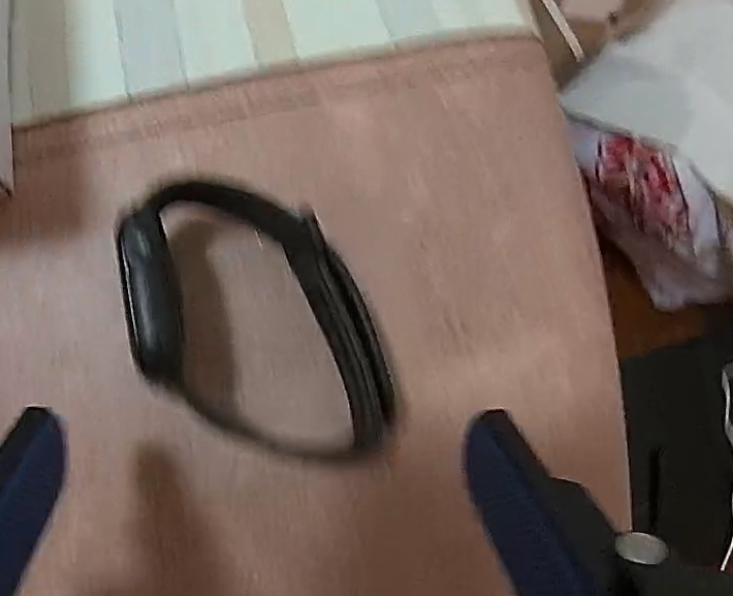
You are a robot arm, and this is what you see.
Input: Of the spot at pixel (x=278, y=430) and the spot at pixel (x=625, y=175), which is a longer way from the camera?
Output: spot at pixel (x=625, y=175)
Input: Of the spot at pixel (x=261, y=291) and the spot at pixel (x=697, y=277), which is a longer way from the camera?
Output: spot at pixel (x=697, y=277)
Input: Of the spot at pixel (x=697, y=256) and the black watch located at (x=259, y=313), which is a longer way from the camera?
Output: spot at pixel (x=697, y=256)
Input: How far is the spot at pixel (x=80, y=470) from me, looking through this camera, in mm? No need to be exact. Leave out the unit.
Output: 143
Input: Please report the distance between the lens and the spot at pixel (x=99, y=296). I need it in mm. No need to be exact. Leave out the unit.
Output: 151
